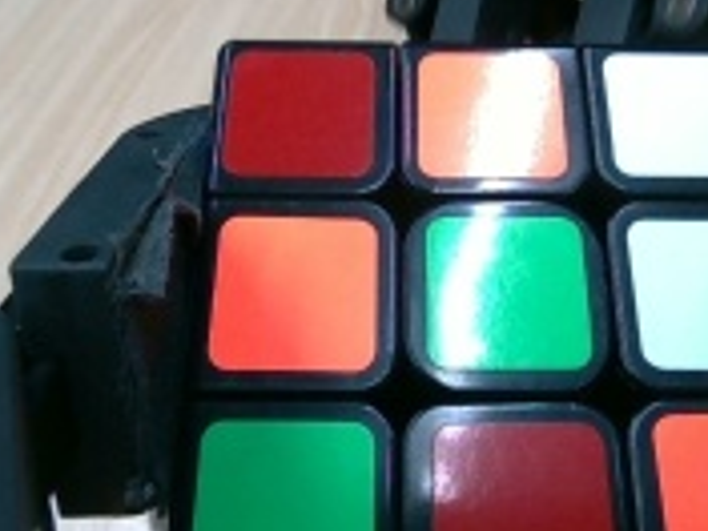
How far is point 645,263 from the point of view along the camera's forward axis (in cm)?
8.6

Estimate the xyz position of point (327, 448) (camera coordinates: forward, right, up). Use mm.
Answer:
(80, -2, -16)

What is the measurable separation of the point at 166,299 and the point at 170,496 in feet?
0.059

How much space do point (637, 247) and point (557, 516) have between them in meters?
0.028

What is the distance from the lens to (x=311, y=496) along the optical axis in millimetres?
79

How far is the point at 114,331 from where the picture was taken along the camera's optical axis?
0.075 meters

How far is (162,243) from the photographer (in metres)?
0.082

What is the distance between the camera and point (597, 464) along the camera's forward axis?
3.08 inches

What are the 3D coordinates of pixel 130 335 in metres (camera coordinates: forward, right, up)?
(0.076, -0.019, -0.006)

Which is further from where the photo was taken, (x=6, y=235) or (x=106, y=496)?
(x=6, y=235)

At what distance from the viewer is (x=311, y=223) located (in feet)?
0.294

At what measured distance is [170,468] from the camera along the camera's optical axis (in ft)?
0.275

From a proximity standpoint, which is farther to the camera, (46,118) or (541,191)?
(46,118)

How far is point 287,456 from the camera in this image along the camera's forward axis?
0.081m

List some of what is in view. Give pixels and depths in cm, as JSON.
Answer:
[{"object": "puzzle cube", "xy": [504, 335], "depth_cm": 8.3}]

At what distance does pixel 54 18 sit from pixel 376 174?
40.0cm

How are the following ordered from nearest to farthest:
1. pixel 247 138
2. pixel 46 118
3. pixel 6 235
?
pixel 247 138 < pixel 6 235 < pixel 46 118

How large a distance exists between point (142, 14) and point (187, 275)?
0.368 meters
